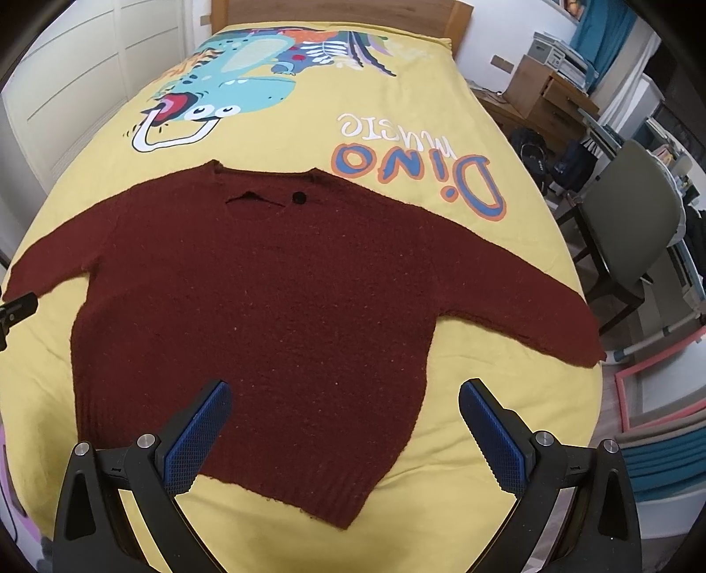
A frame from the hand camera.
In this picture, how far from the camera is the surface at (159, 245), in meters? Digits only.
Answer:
0.312
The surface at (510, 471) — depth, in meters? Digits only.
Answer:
0.062
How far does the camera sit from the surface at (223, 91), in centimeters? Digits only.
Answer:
54.9
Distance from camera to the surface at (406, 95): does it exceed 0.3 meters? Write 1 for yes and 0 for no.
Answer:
1
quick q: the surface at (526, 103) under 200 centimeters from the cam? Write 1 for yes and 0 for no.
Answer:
1
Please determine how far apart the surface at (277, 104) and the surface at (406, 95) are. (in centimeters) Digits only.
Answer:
40.9
